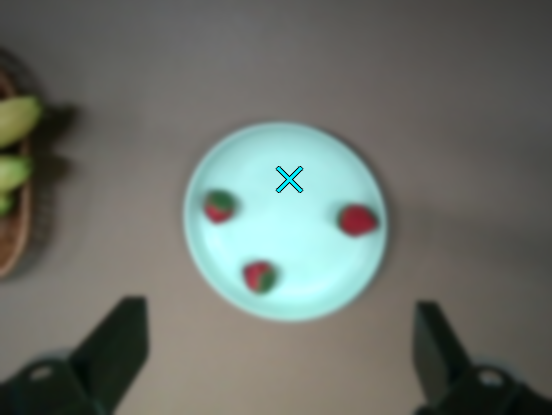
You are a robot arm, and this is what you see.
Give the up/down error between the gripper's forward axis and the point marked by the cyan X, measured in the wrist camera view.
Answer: Up: 12 millimetres
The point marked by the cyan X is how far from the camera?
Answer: 454 millimetres
